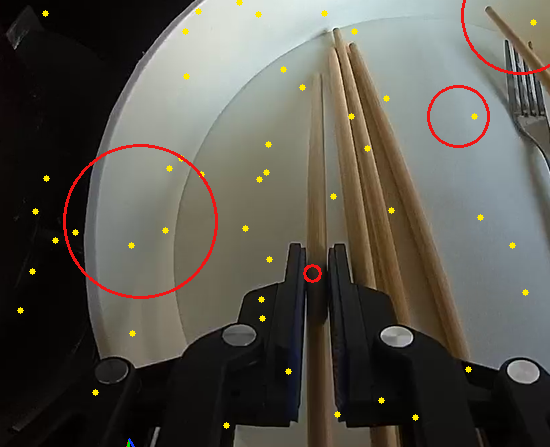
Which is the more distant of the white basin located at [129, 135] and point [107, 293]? The white basin located at [129, 135].
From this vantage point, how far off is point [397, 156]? 17.1cm.
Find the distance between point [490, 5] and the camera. 18.4cm.
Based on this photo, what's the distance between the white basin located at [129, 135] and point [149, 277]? 5.0cm.
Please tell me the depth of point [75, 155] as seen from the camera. 15.7cm.
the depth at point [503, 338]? 14.5cm.
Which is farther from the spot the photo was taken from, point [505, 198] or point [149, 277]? Point [505, 198].
